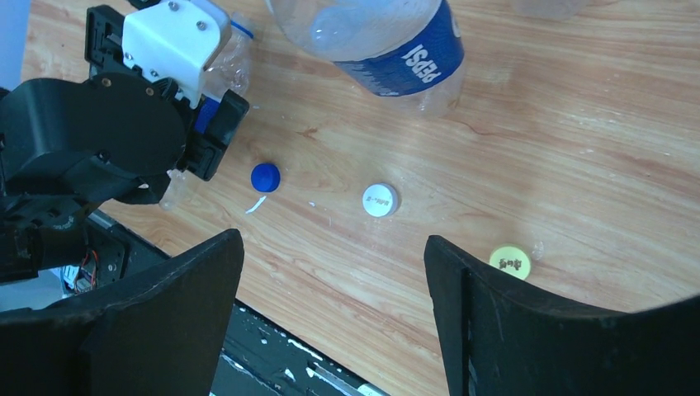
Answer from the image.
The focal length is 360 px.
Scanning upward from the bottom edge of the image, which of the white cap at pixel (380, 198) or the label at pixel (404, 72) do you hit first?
The white cap
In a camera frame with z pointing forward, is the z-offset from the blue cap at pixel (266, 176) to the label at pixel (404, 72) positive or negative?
Negative
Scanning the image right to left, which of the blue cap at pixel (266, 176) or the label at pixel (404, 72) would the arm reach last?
The blue cap
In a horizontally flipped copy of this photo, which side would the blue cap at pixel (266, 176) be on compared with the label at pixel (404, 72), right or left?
Right
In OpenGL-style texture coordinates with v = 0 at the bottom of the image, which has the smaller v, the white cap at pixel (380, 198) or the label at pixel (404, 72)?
The white cap
